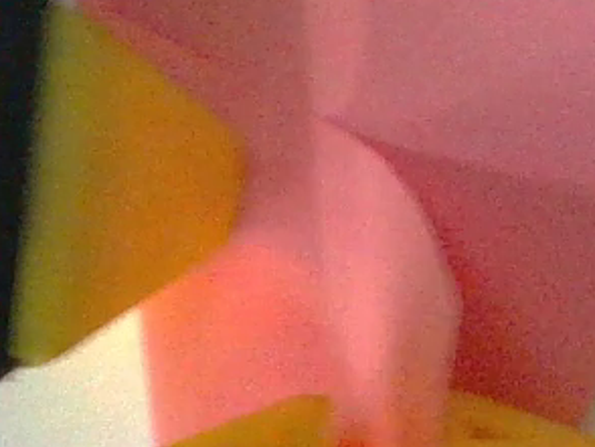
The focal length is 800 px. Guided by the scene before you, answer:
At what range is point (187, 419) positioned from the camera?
114 millimetres

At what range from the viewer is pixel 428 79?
0.326 feet

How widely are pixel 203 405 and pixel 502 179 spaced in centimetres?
5.1

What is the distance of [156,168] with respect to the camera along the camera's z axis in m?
0.092

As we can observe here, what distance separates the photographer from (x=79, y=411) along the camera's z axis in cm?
12.8

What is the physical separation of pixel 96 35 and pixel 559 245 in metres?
0.055

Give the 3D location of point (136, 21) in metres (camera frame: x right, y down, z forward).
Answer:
(-0.025, -0.032, 0.126)

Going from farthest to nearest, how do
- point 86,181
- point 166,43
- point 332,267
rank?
point 166,43 → point 332,267 → point 86,181

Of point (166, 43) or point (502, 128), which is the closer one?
point (502, 128)

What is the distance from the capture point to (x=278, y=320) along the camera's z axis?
0.349 ft

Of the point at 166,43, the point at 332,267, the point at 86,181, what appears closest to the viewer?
the point at 86,181

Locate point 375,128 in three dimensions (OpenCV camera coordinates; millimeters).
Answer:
(10, -12, 103)

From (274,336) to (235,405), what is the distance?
11 millimetres

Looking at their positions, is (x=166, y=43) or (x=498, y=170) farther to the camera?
(x=166, y=43)

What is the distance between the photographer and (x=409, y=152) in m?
0.100

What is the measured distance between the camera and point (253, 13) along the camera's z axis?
11.4 centimetres

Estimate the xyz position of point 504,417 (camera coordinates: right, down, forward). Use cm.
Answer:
(2.1, 2.0, 8.2)

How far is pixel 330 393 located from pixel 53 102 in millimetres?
48

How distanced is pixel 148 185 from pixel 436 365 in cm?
3.8

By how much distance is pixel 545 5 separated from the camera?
0.092 m

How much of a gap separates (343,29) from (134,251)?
41 millimetres

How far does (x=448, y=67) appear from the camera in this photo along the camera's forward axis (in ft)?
0.322

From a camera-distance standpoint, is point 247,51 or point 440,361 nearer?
point 440,361
